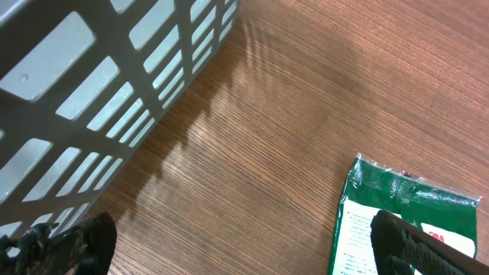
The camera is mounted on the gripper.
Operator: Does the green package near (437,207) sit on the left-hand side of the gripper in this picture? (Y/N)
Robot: N.
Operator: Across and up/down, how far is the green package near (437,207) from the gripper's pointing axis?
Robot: Right: 18.7 centimeters and down: 9.2 centimeters.
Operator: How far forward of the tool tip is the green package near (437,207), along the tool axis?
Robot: Around 11.4 centimeters.
